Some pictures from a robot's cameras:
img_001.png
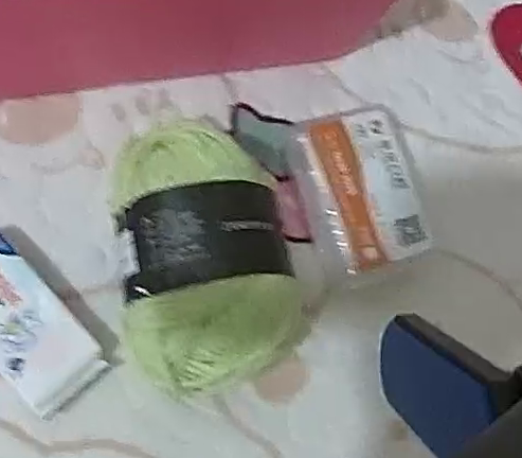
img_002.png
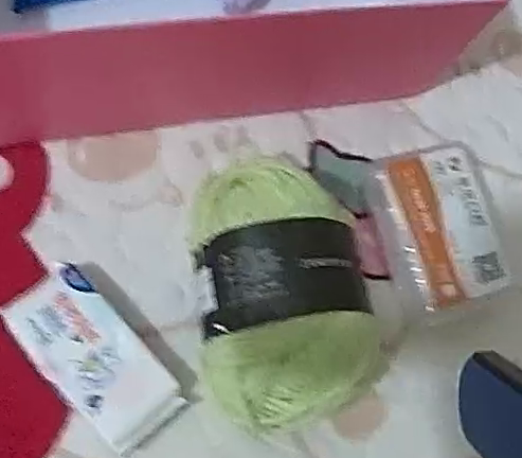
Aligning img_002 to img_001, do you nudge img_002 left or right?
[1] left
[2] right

[1] left

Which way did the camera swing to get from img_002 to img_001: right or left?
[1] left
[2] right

[2] right

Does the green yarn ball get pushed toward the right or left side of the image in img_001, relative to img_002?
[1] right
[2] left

[2] left

